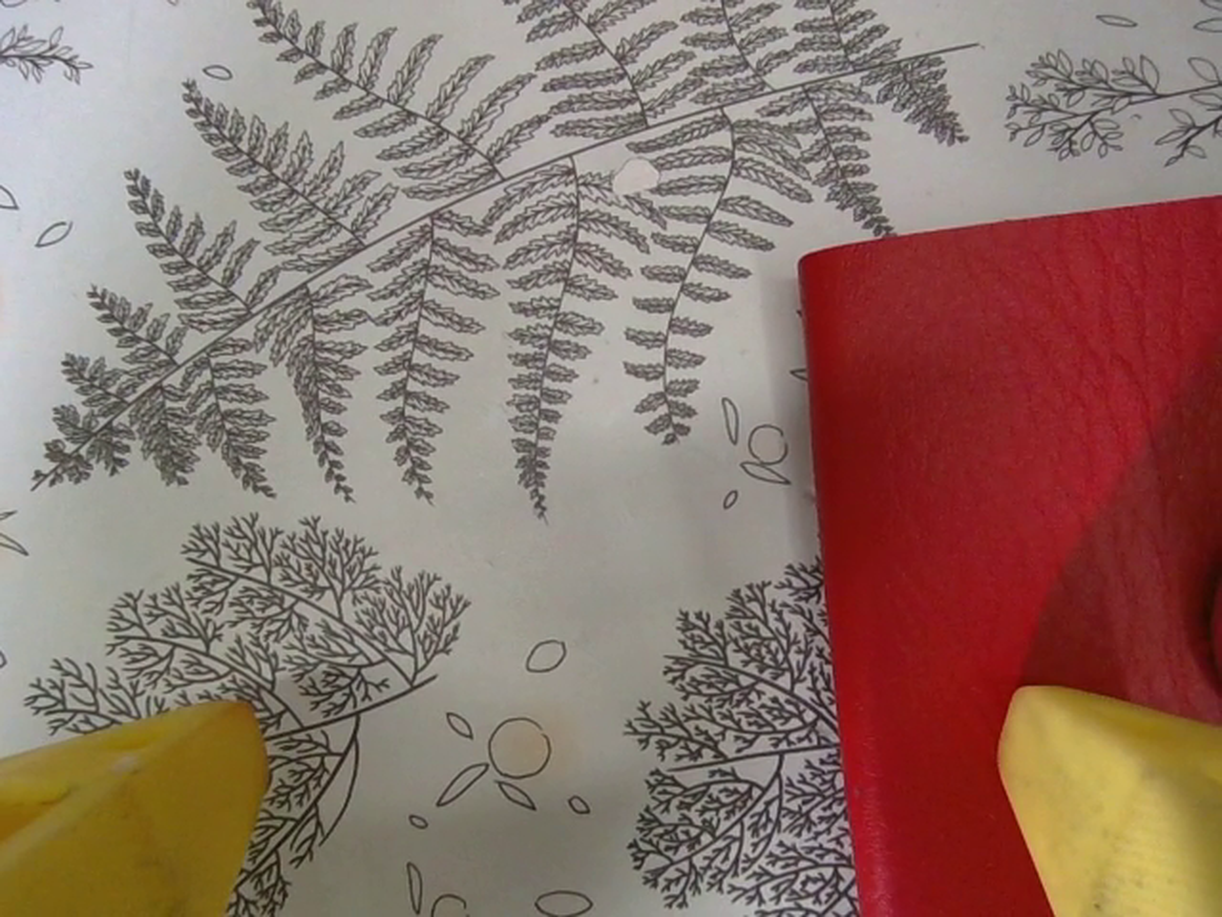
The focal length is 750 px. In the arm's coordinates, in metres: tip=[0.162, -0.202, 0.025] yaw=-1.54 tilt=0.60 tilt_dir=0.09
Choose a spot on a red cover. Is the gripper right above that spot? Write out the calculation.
Red cover: pixel (1016, 377)
Going straight down, the gripper lands at: (635, 710)
Error right in the image ~ 0.051 m
Error up in the image ~ 0.044 m
Image right, in the arm's axes = (cos(yaw), sin(yaw)) = (cos(-1.54), sin(-1.54)) = (0.031, -1.000)
Image up, in the arm's axes = (-sin(yaw), cos(yaw)) = (1.000, 0.031)
Move = error right * image right + error up * image up = 0.051 * (0.031, -1.000) + 0.044 * (1.000, 0.031) = (0.046, -0.050) m
New position = tip + move = (0.162, -0.202) + (0.046, -0.050) = (0.208, -0.252) m
Length of the move = sqrt(0.046**2 + (-0.050)**2) = 0.068 m
Lined up (within 0.02 m)? 0.068 >= 0.02, so no
